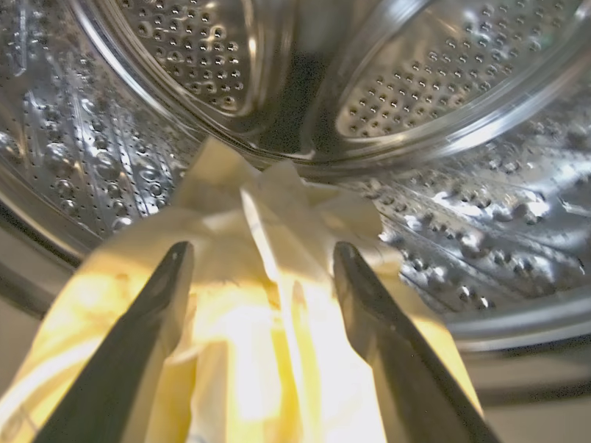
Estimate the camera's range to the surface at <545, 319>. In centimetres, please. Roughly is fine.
17 cm
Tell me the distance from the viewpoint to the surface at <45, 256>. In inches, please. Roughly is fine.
6 in
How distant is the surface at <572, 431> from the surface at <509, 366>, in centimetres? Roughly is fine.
3 cm
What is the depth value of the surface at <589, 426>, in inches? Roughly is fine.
5 in
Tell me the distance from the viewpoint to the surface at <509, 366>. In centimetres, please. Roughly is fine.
17 cm
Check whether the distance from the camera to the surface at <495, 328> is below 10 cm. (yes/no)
no
